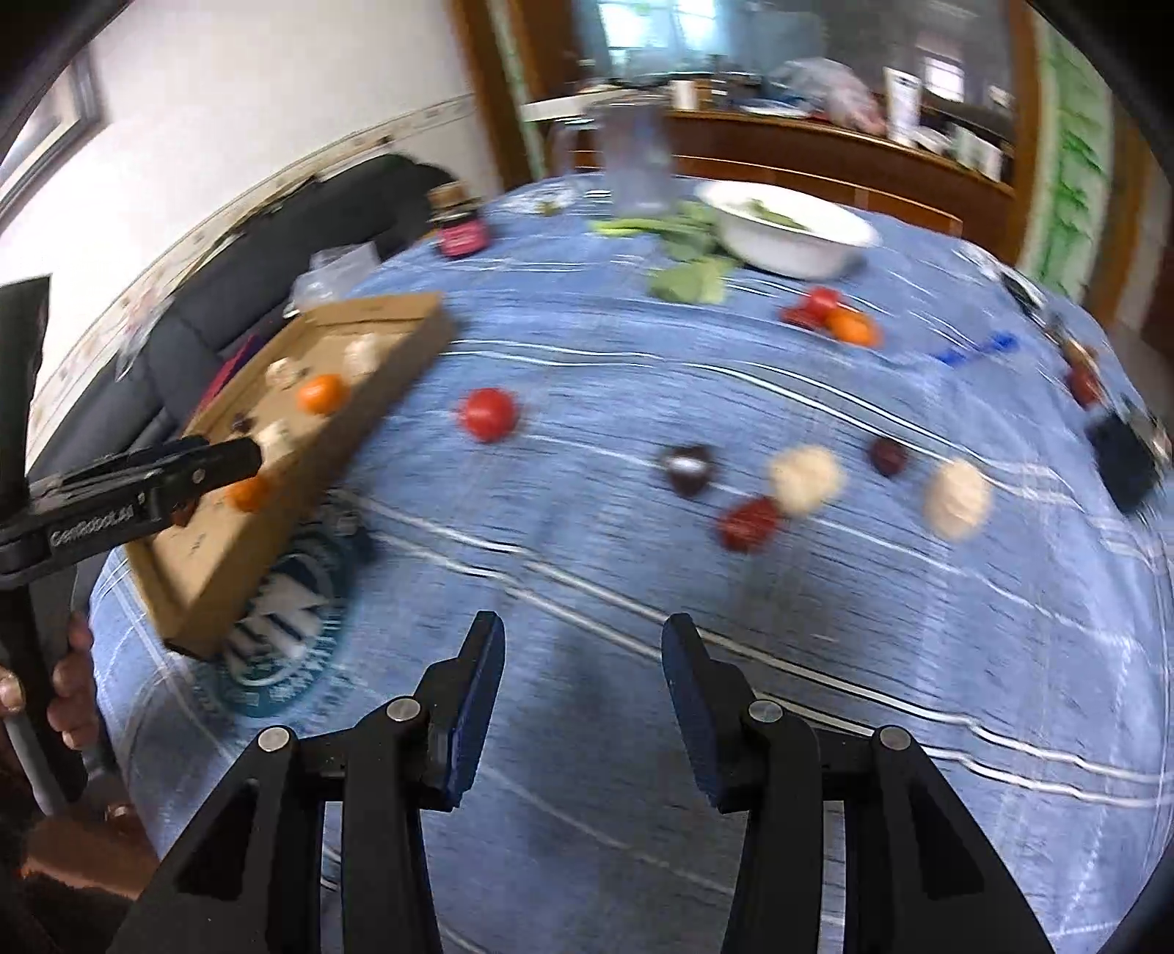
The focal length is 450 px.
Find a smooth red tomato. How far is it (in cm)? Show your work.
Pixel: (491, 409)
Endpoints: (469, 433), (509, 393)
Size in the image = √((509 − 469)² + (433 − 393)²) = 57 px
True size ≈ 3.0 cm
Depth = focal length × true size ÷ size in the image = 450 × 3.0 ÷ 57 = 23.7 cm
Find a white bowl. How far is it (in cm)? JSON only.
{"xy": [817, 253], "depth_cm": 26.6}
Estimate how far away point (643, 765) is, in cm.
14.1
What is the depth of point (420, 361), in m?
0.298
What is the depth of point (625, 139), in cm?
32.6
